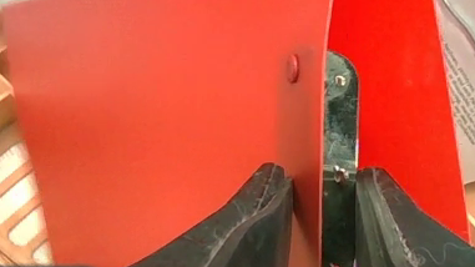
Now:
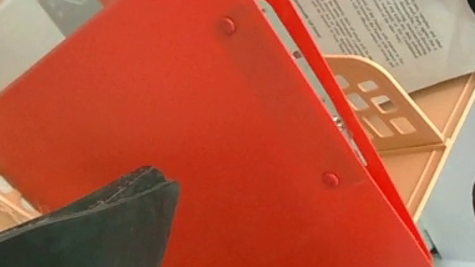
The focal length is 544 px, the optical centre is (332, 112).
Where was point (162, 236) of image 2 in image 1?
on the gripper
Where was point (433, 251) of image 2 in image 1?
out of view
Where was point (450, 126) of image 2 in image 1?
out of view
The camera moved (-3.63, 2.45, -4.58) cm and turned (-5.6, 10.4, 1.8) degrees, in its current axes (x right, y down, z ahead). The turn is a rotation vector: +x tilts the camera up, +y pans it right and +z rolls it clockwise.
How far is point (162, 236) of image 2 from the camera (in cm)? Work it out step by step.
Same point in image 1: it moves with the camera, so can't triangulate
Depth by eye ≈ 14.0 cm
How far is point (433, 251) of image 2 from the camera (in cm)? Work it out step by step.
Same point in image 1: out of view, so can't triangulate
Depth by eye ≈ 74.8 cm
